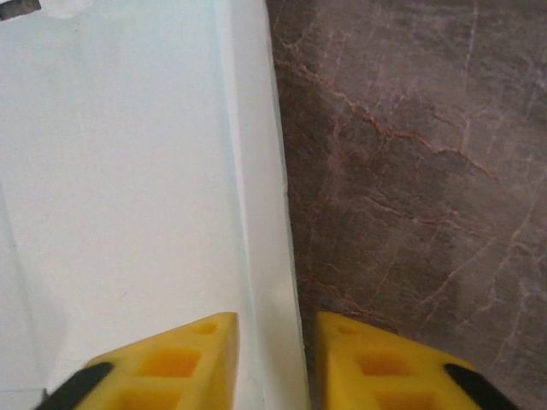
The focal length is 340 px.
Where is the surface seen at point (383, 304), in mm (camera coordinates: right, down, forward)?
(31, 30, 98)

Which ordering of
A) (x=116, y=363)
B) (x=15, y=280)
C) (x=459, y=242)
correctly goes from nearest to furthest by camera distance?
(x=116, y=363) → (x=459, y=242) → (x=15, y=280)

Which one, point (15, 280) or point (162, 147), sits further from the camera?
point (15, 280)

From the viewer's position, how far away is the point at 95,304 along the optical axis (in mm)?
127

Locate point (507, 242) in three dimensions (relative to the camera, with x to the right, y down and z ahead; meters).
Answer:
(0.060, 0.010, 0.087)

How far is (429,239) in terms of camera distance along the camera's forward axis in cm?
9.2

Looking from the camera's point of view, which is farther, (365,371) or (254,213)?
(254,213)

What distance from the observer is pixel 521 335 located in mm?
89

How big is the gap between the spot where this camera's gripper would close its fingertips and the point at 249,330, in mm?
21

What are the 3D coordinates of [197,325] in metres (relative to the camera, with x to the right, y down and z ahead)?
(-0.020, 0.030, 0.082)

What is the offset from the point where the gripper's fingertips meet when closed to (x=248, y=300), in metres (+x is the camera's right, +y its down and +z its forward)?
(-0.010, -0.003, 0.015)

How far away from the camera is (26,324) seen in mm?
140

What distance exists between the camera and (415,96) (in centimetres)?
8.7

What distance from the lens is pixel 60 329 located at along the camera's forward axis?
13.5 centimetres

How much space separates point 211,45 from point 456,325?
107mm

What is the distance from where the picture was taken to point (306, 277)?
0.10 meters

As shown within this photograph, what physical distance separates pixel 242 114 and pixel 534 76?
75 mm

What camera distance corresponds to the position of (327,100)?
93 mm

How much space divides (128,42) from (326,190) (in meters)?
0.08

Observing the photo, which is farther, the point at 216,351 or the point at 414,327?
the point at 414,327

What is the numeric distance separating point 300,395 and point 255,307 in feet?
0.11

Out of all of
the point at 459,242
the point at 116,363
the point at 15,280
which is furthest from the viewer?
the point at 15,280

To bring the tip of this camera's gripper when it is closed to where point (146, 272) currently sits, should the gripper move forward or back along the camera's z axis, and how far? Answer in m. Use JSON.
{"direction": "forward", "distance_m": 0.024}

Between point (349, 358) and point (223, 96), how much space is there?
0.253ft

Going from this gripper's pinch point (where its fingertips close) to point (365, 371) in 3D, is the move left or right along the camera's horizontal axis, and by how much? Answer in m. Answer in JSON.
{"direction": "right", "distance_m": 0.019}

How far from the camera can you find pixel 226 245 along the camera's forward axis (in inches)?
4.23

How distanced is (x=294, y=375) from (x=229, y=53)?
10.0 cm
